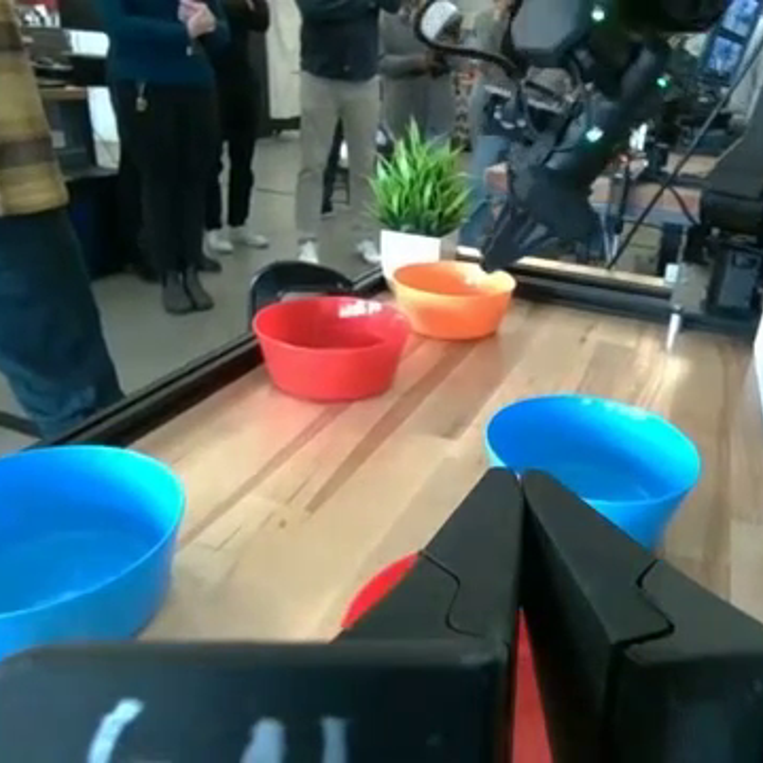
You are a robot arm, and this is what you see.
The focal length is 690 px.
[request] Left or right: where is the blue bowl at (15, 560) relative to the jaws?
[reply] left
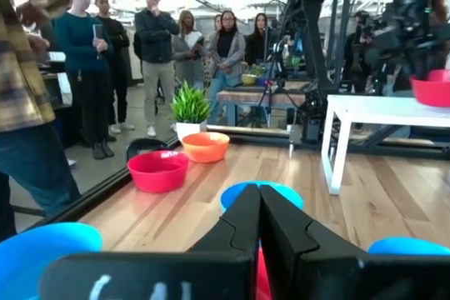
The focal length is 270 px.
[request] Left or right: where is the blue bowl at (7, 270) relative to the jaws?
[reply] left
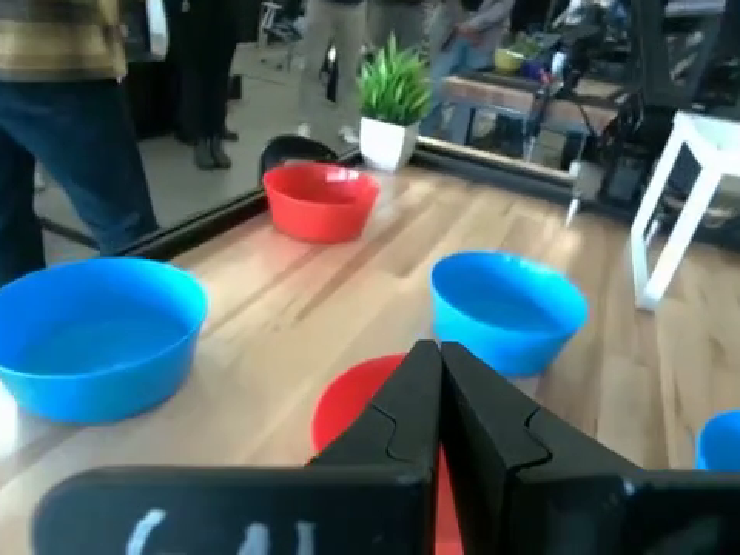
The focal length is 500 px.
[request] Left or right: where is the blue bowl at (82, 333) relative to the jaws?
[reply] left
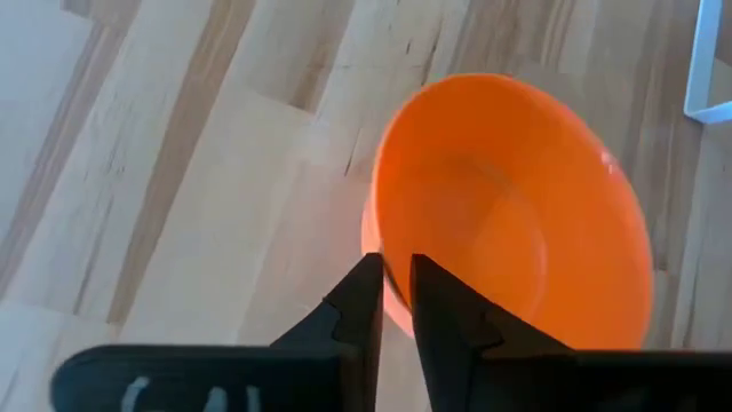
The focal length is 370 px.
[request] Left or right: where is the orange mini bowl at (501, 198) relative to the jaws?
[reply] right
